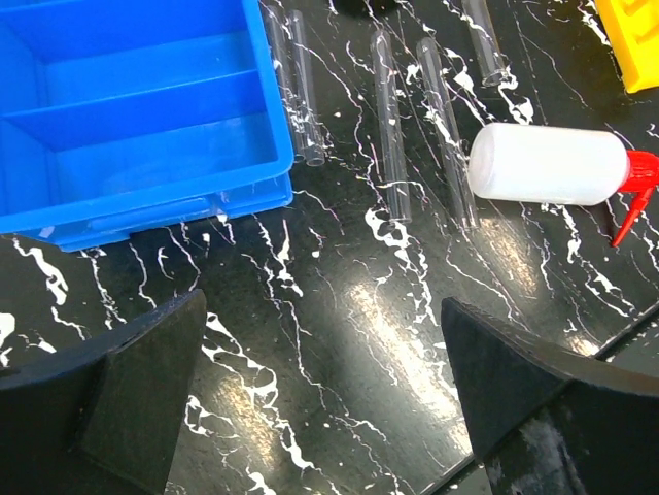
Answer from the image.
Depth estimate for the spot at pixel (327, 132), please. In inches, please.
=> 13.8 in
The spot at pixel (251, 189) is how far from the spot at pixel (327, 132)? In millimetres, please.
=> 105 mm
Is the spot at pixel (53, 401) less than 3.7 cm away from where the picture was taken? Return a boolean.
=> False
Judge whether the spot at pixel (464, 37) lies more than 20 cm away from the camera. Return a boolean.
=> True
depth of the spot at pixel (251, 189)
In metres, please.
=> 0.283 m
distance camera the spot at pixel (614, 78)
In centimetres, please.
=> 37.4 cm
